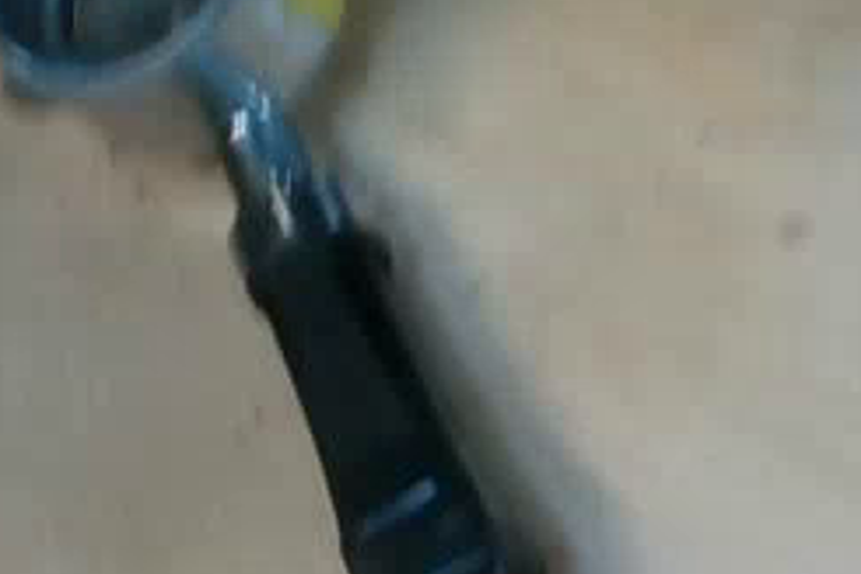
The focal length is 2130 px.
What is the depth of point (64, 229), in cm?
40.7
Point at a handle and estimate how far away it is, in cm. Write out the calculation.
Pixel: (418, 540)
Edge pixels: (317, 446), (427, 402)
Size in pixels = √((427 − 317)² + (446 − 402)²) = 118 px
True size ≈ 2.0 cm
Distance from the camera = focal length × true size ÷ size in pixels = 2130 × 2.0 ÷ 118 = 36.1 cm
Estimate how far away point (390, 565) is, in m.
0.337
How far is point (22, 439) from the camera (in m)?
0.400
